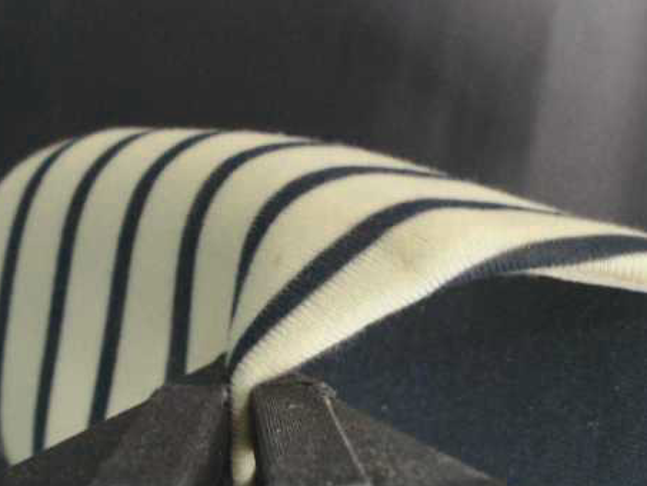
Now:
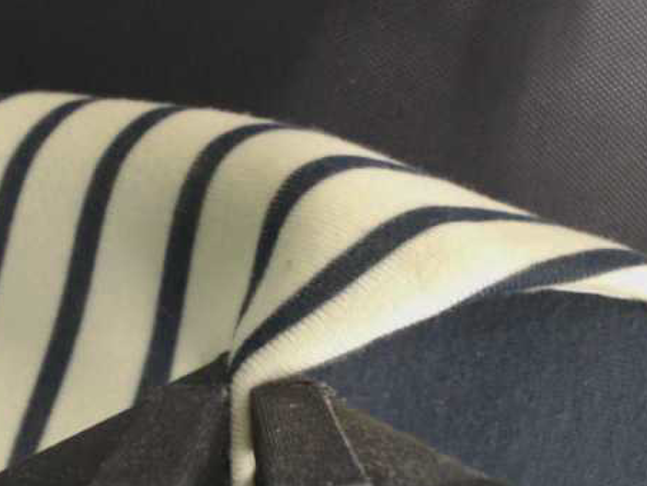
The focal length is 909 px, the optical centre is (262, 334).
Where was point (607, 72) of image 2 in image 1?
[560, 196]
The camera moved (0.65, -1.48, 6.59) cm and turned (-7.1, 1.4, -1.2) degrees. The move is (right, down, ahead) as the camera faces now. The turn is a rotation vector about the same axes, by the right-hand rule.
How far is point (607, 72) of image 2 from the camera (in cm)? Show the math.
Match in image 1: (560, 196)
Lens distortion: small
Corrected for the turn = (560, 196) rotated by (7.1, -1.4, 1.2) degrees = (547, 86)
Shift in x = 547 − 607 = -60 px
Pixels from centre = 547 − 262 = 285 px
Depth = (focal length × move right − pixels from centre × move ahead) ÷ shift = (909 × 0.65 − 285 × 6.59) ÷ (-60) = (590.85 − 1878.15) ÷ (-60) = -1287.3 ÷ (-60) = 21.5 cm
